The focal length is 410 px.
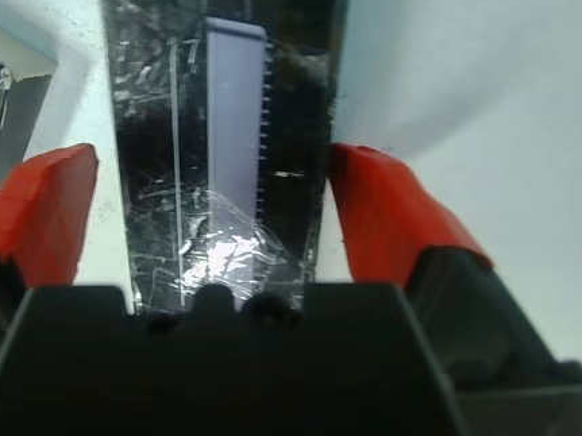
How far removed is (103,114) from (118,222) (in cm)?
4.2

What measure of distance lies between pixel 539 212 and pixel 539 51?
0.147ft

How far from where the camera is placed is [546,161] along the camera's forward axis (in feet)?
0.403

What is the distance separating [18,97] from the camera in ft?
0.375

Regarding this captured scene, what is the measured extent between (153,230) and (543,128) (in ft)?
0.353

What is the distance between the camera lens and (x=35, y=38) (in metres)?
0.116

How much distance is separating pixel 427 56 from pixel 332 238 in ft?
0.202

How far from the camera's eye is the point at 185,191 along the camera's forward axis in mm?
106

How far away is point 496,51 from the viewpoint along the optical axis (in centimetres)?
11.1

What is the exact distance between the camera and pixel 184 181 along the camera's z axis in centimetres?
10.5

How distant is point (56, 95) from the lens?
0.407ft

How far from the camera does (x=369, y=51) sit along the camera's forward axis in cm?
11.3

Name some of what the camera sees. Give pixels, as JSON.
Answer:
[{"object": "lid", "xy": [224, 111]}]

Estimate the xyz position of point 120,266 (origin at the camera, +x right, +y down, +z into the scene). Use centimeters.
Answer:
(-6.9, 2.0, 15.7)

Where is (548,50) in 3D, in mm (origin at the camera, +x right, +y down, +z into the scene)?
(62, -41, 110)
